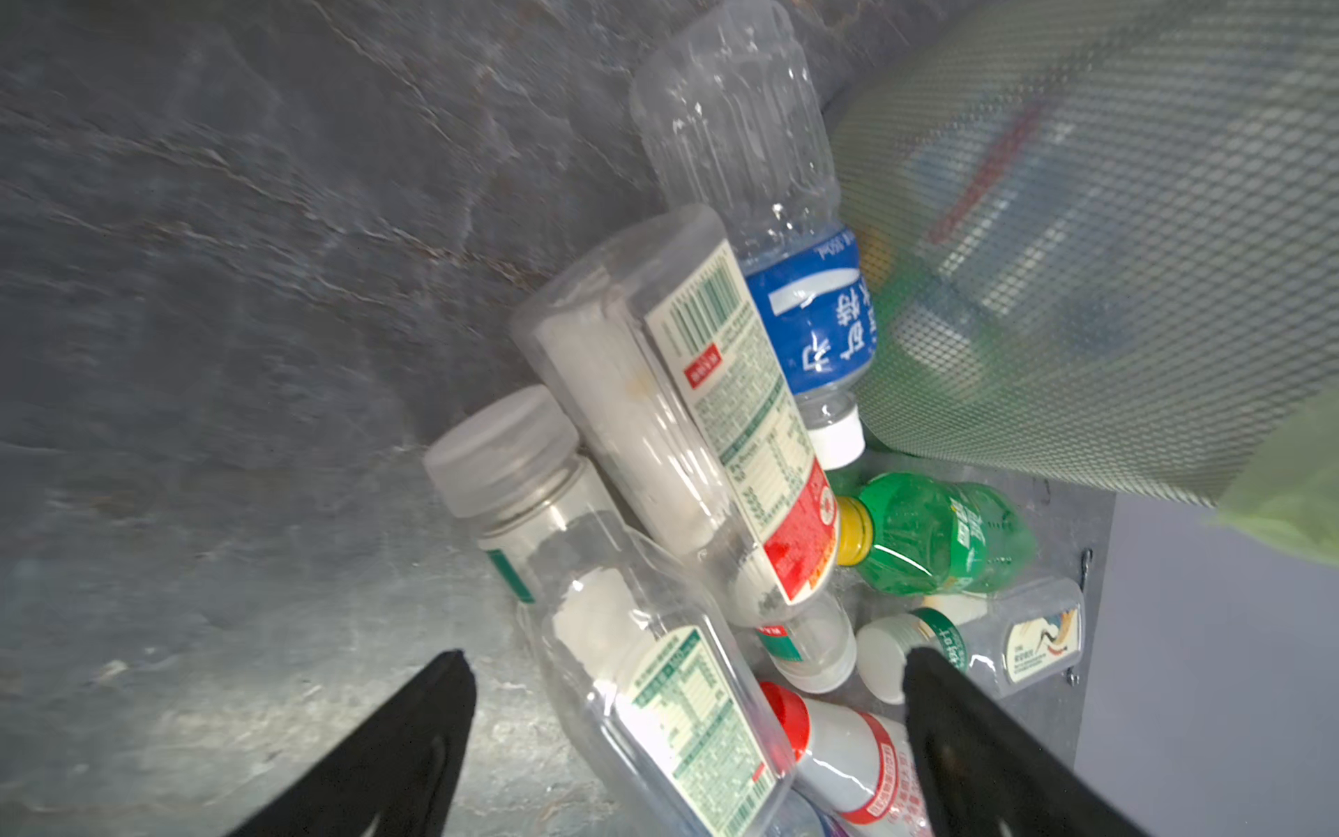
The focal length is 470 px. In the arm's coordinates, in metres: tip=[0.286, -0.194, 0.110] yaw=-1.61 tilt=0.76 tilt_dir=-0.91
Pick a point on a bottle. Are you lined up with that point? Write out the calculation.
Bottle: at (648, 681)
Where the gripper would land if it went straight down: (595, 616)
Offset right in the image ≈ 0.016 m
Offset up in the image ≈ -0.020 m
Image right, in the arm's axes = (cos(yaw), sin(yaw)) = (cos(-1.61), sin(-1.61)) = (-0.039, -0.999)
Image up, in the arm's axes = (-sin(yaw), cos(yaw)) = (0.999, -0.039)
Move = offset right × image right + offset up × image up = 0.016 × (-0.039, -0.999) + (-0.020) × (0.999, -0.039) = (-0.021, -0.015) m
Goal = tip + move = (0.286, -0.194) + (-0.021, -0.015) = (0.265, -0.209) m
Distance to move = √((-0.021)² + (-0.015)²) = 0.026 m
Lined up (within 0.02 m)? 0.026 ≥ 0.02, so no
